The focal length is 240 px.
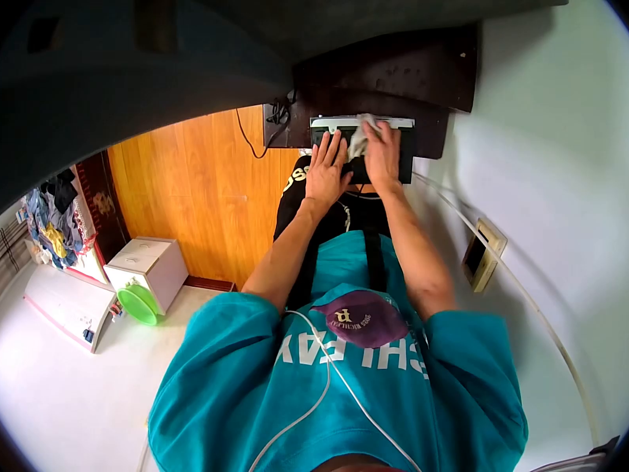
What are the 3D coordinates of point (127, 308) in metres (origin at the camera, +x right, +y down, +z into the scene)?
(-1.347, 0.527, 1.289)

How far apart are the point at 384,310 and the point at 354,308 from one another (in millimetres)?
42

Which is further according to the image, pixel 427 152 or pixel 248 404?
pixel 427 152

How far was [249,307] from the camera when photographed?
0.32 metres

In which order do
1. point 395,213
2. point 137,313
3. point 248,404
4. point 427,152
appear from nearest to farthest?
point 248,404 → point 395,213 → point 427,152 → point 137,313

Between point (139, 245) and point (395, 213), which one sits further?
point (139, 245)

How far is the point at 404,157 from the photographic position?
1.806 feet

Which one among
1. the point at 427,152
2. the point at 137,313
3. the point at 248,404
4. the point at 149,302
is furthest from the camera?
the point at 137,313

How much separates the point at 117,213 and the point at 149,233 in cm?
31.5

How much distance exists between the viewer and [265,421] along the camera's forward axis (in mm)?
174

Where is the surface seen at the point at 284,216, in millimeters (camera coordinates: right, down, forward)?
(-71, -47, 573)

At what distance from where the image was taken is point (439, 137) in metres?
0.55

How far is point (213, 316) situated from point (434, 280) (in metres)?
0.33

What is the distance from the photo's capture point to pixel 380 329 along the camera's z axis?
27.0cm

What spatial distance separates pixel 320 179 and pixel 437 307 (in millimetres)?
347

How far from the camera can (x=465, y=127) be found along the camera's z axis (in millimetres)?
462

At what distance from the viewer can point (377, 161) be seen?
46.8cm

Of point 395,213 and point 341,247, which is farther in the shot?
point 341,247

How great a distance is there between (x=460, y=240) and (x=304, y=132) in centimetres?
47.1

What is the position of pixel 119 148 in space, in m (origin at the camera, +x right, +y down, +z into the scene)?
(-1.340, -0.587, 1.158)

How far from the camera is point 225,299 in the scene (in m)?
0.34

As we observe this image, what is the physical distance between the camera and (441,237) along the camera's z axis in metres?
0.61

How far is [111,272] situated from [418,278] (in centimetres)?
173.1
